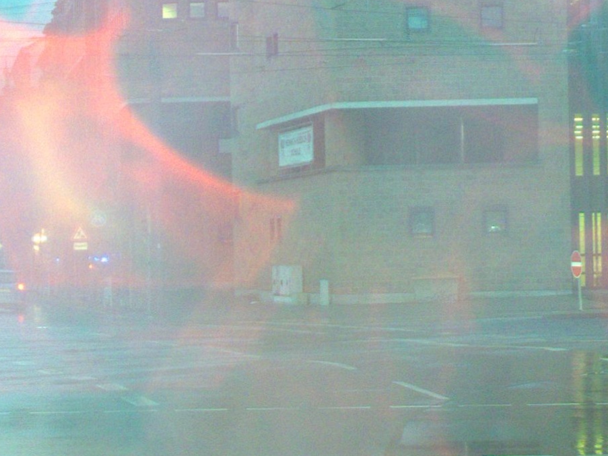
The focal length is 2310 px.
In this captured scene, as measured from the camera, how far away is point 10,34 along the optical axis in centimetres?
1956

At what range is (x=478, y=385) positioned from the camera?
7511 centimetres

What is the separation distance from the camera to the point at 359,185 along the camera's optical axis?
247ft

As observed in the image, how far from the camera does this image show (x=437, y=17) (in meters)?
75.4

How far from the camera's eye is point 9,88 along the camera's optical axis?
64.1ft

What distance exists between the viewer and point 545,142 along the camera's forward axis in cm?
7696

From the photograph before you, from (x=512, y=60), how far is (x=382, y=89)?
4.33 m

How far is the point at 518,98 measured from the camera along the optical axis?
74950 mm

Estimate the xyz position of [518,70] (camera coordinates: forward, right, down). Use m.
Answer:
(74.99, 6.97, -5.10)

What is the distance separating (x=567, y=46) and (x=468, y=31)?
3.26 m

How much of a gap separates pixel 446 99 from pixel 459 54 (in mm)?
1492

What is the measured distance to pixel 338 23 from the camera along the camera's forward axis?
76201mm

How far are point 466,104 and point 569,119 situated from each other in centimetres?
337

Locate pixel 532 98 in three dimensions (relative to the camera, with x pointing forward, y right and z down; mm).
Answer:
(74939, 7428, -4171)

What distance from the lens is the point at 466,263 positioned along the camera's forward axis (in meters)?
75.1

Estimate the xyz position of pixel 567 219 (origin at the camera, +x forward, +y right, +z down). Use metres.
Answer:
(74.93, 8.57, -0.26)
